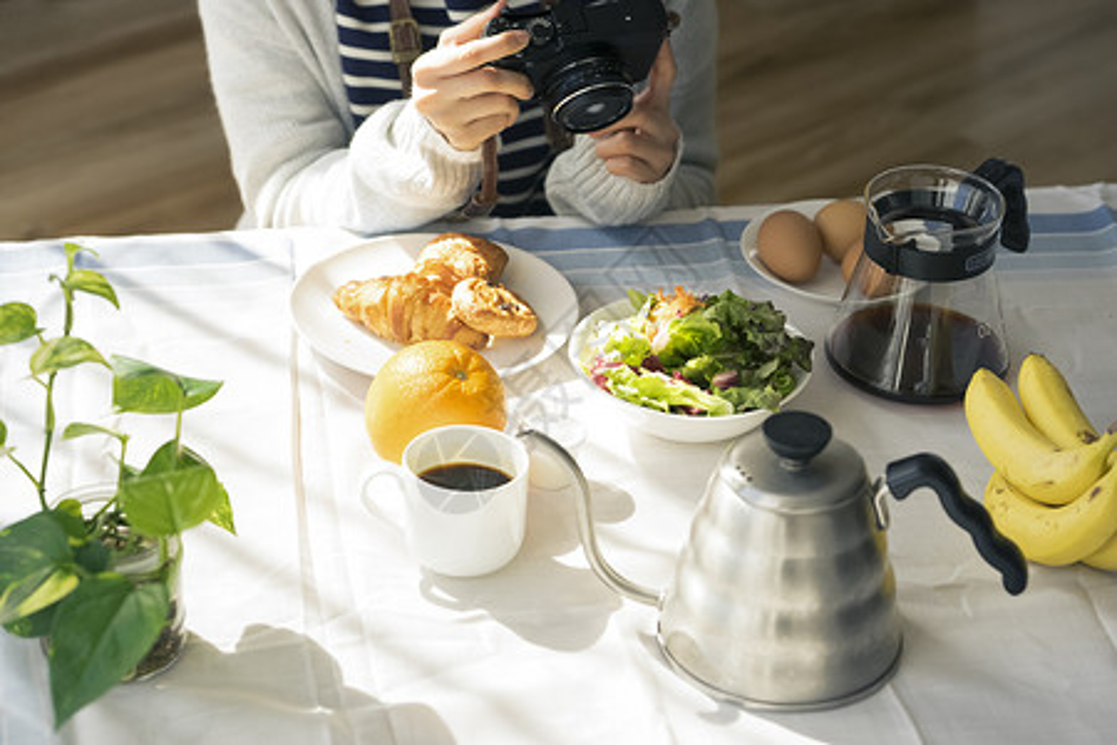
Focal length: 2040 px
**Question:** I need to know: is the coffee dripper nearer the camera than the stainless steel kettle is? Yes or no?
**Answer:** no

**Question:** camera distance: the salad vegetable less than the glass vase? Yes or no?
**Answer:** no

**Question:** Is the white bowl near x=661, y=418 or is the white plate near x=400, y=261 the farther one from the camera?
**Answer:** The white plate is deeper.

